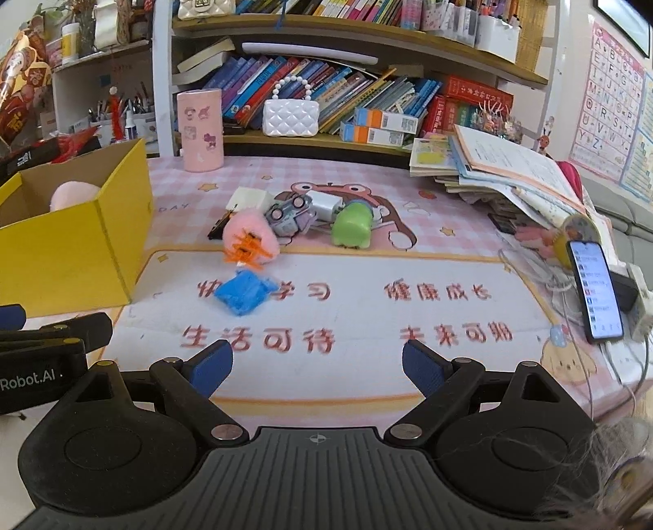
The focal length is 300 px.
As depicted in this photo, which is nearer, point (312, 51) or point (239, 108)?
point (312, 51)

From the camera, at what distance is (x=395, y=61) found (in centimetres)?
62.7

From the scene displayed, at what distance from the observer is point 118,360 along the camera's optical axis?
0.714 ft

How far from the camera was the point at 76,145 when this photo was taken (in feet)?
1.763

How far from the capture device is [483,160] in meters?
0.461

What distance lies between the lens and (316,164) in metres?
0.615

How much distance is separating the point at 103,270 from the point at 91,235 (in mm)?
40

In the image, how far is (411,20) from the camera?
481 millimetres

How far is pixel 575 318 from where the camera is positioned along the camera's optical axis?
0.971ft

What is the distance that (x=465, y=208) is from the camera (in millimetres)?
521

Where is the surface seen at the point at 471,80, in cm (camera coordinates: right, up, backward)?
(40.7, 49.9, -60.5)

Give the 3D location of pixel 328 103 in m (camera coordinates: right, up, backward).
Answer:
(0.031, 0.392, -0.638)

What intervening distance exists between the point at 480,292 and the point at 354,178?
336 millimetres

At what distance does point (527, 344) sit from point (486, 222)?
0.940 ft

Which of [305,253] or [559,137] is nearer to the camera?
[305,253]

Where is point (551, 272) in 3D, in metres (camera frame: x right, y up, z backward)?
(0.366, -0.002, -0.368)

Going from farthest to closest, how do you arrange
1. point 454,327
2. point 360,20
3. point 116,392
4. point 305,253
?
point 360,20
point 305,253
point 454,327
point 116,392

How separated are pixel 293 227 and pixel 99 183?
306mm

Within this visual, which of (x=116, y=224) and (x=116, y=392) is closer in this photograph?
(x=116, y=392)

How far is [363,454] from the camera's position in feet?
0.165

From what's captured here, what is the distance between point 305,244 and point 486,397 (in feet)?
1.029

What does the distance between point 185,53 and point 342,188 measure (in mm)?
537

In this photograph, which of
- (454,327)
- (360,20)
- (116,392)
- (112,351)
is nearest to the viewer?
(116,392)
